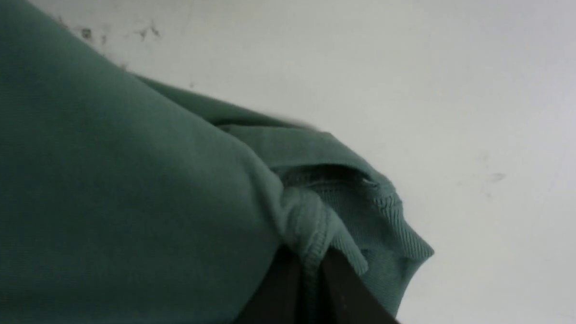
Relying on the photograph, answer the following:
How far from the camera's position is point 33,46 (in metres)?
0.126

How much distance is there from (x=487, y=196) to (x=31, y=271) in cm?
14.3

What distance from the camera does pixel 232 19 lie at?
129mm

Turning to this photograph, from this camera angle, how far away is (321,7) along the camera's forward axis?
124mm

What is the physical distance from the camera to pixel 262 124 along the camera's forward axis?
0.132m

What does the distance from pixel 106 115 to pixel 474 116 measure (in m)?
0.105

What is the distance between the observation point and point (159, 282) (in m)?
0.138

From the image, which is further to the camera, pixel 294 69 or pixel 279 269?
pixel 294 69

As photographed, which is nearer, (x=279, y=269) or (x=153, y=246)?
(x=279, y=269)

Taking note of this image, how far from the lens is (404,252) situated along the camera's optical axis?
13.3cm

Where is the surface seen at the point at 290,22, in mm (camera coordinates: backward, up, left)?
(-127, 40, -1)

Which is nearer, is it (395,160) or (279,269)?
(279,269)

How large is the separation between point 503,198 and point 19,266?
0.494 feet

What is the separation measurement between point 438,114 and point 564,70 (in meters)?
0.033

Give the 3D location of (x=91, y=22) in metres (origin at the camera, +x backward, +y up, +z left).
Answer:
(-0.137, 0.043, 0.061)

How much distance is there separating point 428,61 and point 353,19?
0.024m

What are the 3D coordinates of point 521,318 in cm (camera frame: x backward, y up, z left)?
(-13.6, -4.9, -7.4)

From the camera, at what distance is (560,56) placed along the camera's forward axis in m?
0.116

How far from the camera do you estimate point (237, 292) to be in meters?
0.140

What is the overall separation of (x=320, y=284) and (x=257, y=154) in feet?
0.147

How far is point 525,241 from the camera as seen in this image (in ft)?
0.425
